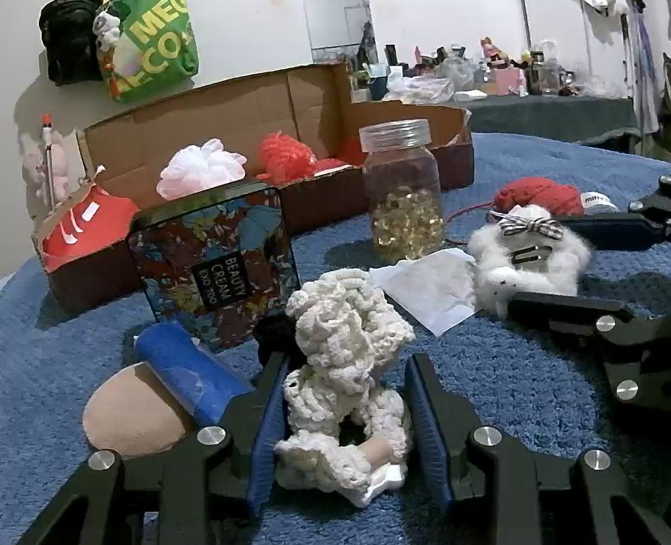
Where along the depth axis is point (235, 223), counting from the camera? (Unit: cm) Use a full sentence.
In this image, the depth of point (235, 223) is roughly 14.8 centimetres.
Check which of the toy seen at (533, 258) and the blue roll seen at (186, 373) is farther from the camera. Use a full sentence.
Between the toy seen at (533, 258) and the blue roll seen at (186, 373), the more distant from the lens is the toy.
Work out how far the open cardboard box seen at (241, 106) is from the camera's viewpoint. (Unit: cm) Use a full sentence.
The scene depth at the open cardboard box seen at (241, 106) is 44.4 centimetres.
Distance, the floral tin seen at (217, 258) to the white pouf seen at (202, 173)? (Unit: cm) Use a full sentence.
The Euclidean distance from the floral tin seen at (217, 258) to the white pouf seen at (202, 173) measures 22.9 centimetres.
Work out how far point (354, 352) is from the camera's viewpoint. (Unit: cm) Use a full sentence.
In camera coordinates, point (354, 352) has a depth of 10.1 centimetres.
